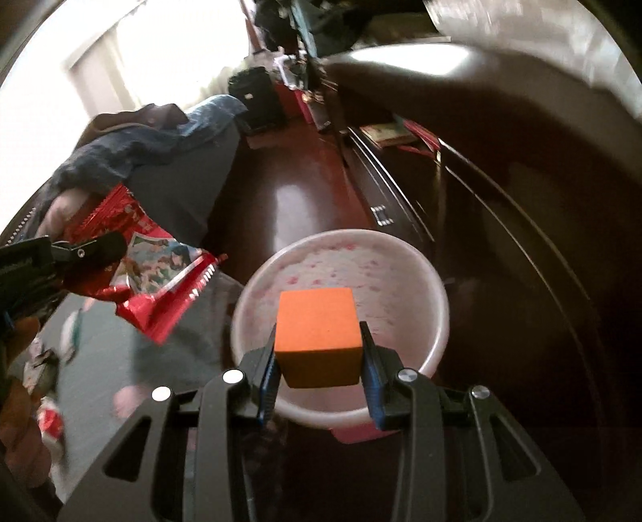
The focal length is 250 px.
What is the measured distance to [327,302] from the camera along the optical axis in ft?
0.355

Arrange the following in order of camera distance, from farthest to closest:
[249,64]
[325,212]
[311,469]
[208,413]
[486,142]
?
[249,64] → [325,212] → [311,469] → [486,142] → [208,413]

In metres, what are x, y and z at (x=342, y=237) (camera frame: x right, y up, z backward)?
(0.025, 0.036, -0.299)

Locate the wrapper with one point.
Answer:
(161, 277)

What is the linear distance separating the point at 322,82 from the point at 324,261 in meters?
0.965

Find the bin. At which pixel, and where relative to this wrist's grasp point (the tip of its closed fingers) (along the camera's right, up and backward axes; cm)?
(401, 273), offset (9.5, 2.8, -15.7)

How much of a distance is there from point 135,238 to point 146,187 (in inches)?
27.39

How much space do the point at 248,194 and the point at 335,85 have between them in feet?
3.175

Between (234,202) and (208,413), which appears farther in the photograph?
(234,202)

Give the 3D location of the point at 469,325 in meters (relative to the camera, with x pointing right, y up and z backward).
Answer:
(0.191, -0.076, -0.273)

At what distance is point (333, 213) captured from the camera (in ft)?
3.625

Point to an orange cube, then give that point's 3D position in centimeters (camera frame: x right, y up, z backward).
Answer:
(317, 333), at (-0.2, -2.7, -9.5)

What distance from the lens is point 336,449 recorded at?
0.458 metres

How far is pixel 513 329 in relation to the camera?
0.549 feet

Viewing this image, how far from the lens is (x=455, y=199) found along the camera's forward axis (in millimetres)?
219

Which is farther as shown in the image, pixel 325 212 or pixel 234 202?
pixel 234 202

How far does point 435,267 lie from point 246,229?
1053 millimetres

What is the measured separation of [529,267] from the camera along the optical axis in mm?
128

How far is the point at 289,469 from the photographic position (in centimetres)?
43.3

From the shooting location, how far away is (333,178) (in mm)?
1306
